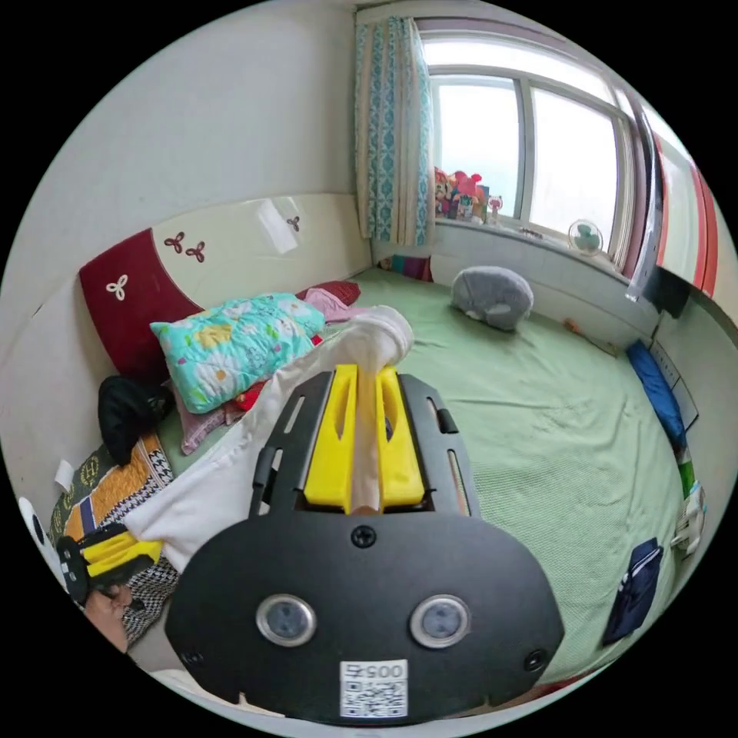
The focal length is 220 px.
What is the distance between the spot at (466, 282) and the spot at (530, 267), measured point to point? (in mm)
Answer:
It comes to 582 millimeters.
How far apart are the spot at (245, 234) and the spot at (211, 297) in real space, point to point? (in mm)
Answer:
Around 346 millimeters.
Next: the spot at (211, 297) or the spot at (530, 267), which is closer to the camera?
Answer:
The spot at (211, 297) is closer.
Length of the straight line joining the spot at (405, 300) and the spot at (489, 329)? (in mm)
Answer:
It's about 527 millimeters.
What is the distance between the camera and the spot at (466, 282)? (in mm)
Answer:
Roughly 1030 millimeters.
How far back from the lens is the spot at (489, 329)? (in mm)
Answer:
Depth: 1044 millimeters.
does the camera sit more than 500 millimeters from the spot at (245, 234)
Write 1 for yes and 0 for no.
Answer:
1
